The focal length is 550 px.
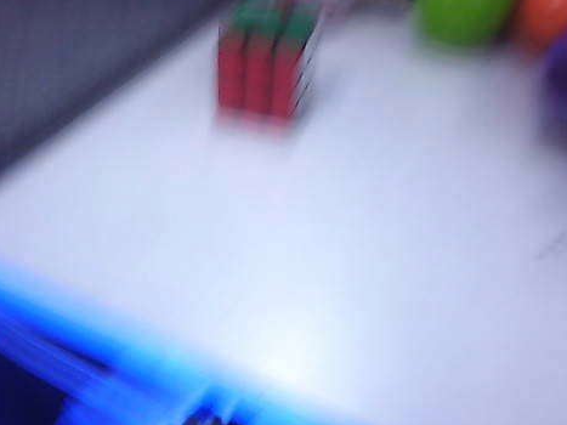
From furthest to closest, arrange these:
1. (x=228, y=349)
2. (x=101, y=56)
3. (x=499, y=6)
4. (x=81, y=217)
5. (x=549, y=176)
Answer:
(x=499, y=6) > (x=101, y=56) > (x=549, y=176) > (x=81, y=217) > (x=228, y=349)

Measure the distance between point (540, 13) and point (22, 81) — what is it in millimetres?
387

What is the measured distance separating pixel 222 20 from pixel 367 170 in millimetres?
257

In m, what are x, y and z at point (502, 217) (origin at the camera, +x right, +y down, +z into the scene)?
(0.124, 0.003, 0.322)

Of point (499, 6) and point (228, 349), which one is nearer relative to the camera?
point (228, 349)

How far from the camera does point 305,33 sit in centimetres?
36.3

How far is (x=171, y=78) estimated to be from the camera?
429 millimetres

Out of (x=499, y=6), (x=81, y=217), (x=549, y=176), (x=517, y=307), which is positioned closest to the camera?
(x=517, y=307)

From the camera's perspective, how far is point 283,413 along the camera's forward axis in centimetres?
22.4

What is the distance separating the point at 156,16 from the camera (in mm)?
466

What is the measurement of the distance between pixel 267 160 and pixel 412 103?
0.435 ft

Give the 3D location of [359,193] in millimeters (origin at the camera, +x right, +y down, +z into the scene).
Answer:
(46, -11, 333)

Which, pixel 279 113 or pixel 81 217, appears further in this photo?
pixel 279 113

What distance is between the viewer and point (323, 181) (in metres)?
0.34

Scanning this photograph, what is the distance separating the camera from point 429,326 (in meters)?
0.26

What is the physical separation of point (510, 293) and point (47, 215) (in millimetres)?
247

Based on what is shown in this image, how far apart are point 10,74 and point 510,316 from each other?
0.35 metres

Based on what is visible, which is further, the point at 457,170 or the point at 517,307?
the point at 457,170

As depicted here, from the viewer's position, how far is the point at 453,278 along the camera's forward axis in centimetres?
28.5

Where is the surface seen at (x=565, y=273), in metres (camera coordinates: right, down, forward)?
(0.144, 0.031, 0.292)

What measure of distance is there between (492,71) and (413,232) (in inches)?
8.81

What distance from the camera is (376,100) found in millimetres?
420

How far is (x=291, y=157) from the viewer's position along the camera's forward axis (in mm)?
358
